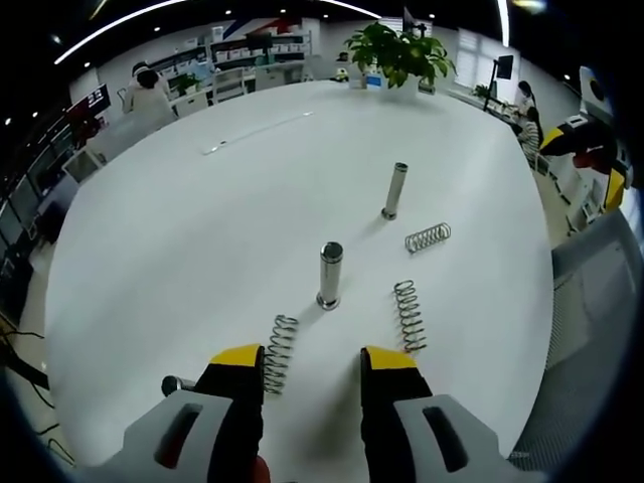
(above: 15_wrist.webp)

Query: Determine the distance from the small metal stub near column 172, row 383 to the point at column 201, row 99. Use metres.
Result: 2.965 meters
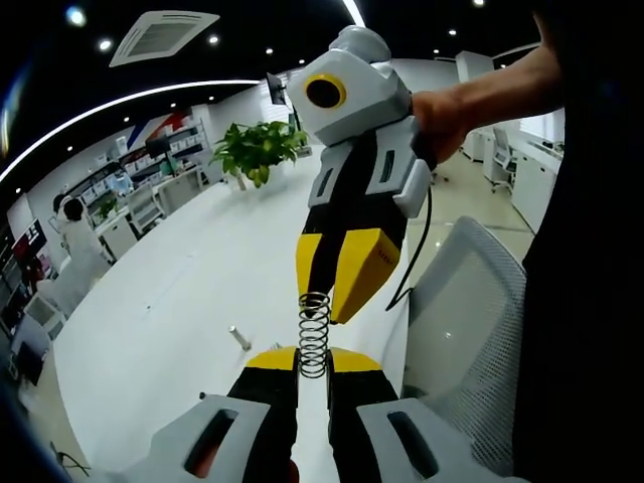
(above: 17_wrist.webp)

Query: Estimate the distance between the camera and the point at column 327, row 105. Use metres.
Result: 0.118 meters
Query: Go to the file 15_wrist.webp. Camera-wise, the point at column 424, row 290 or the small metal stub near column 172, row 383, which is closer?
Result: The small metal stub near column 172, row 383
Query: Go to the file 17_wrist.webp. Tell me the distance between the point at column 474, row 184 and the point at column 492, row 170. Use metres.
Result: 0.404 meters
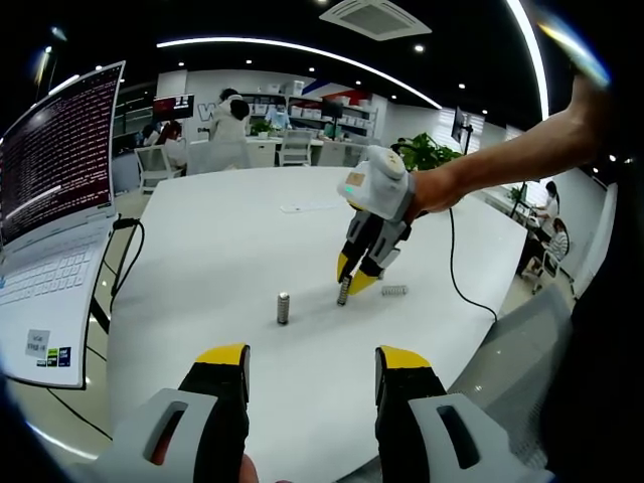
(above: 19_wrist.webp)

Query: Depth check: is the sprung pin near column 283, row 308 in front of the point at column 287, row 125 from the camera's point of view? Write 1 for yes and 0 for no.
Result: 1
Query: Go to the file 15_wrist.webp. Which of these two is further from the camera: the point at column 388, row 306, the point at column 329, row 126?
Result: The point at column 329, row 126
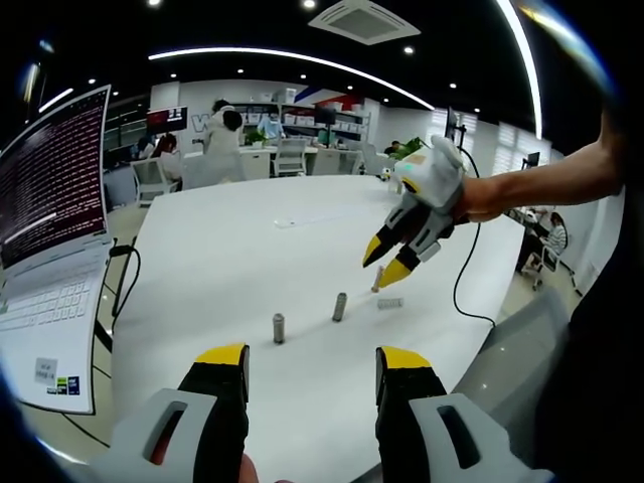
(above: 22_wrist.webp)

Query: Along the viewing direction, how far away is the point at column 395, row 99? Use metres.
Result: 5.311 meters
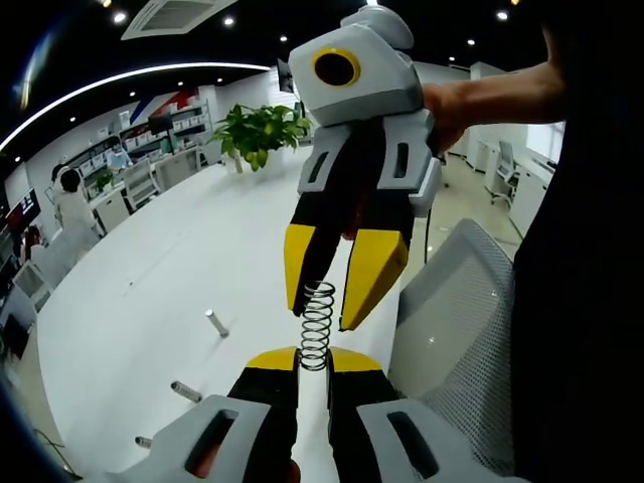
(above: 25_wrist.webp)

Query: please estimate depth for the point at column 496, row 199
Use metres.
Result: 2.335 meters
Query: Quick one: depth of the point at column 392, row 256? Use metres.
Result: 0.087 meters
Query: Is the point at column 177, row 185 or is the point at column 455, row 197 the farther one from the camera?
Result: The point at column 455, row 197
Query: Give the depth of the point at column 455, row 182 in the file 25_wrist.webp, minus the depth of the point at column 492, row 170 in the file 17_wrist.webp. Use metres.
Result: 0.626 meters
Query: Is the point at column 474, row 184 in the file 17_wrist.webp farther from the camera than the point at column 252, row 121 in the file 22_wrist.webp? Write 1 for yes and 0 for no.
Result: 0
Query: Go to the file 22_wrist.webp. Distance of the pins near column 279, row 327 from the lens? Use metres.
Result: 0.269 meters
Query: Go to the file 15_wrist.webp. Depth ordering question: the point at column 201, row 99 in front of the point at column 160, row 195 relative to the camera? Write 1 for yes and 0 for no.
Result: 0
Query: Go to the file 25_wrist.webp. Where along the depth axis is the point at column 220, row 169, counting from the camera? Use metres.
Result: 1.111 meters
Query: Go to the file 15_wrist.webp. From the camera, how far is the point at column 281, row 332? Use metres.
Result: 0.138 meters
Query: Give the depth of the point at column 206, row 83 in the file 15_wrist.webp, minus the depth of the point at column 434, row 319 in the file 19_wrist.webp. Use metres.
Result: 1.897 meters
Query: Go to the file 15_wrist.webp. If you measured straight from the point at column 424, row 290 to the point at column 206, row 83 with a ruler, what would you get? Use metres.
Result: 3.823 meters
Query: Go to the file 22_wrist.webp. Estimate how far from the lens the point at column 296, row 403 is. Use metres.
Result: 0.213 meters
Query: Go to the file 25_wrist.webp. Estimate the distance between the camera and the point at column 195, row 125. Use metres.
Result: 4.720 meters
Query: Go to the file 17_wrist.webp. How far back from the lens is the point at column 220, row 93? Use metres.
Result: 4.894 meters
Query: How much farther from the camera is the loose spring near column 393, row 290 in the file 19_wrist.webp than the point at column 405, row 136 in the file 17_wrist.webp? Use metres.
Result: 0.269 meters
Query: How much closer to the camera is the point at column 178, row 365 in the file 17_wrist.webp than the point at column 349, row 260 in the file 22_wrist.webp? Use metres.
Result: 0.217 meters
